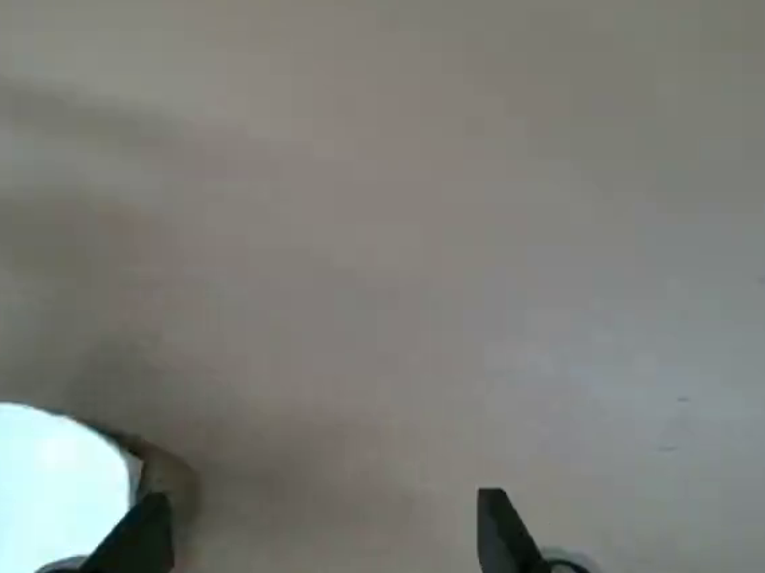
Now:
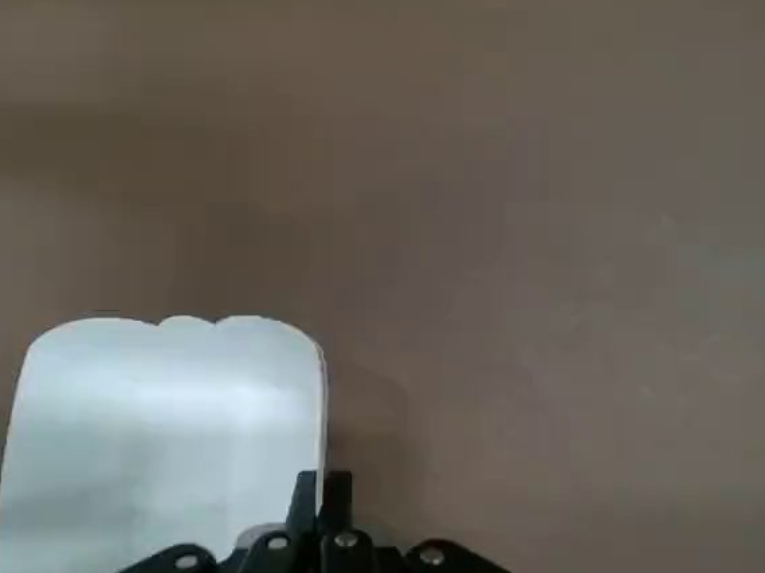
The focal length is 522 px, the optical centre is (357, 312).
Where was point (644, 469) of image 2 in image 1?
[343, 521]
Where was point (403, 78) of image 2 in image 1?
[259, 251]
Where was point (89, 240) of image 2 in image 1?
[54, 321]
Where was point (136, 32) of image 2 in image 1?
[104, 188]
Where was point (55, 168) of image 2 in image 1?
[41, 270]
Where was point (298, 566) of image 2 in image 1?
on the gripper
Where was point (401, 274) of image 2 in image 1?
[231, 378]
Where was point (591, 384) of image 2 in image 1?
[324, 466]
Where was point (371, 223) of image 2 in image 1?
[220, 342]
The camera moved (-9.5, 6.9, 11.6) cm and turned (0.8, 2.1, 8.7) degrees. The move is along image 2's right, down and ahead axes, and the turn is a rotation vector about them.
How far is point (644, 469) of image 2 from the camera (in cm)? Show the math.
Match in image 1: (343, 521)
Lens distortion: small
Without the rotation = (343, 521) rotated by (-0.8, -2.1, -8.7) degrees = (356, 531)
Disparity in x = 356 - 644 = -288 px
Pixels from centre = 356 - 357 = -1 px
Depth = (focal length · move right - pixels from centre · move ahead) / disparity = (522 · (-9.5) - (-1) · 11.6) / (-288) = (-4959 - (-11.6)) / (-288) = -4947.4 / (-288) = 17.2 cm
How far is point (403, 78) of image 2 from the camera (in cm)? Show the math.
Match in image 1: (259, 251)
Lens distortion: small
Without the rotation = (259, 251) rotated by (-0.8, -2.1, -8.7) degrees = (232, 275)
Disparity in y = 275 - 78 = 197 px
Pixels from centre = 275 - 312 = -37 px
Depth = (focal length · move down - pixels from centre · move ahead) / disparity = (522 · 6.9 - (-37) · 11.6) / 197 = (3601.8 - (-429.2)) / 197 = 4031 / 197 = 20.5 cm
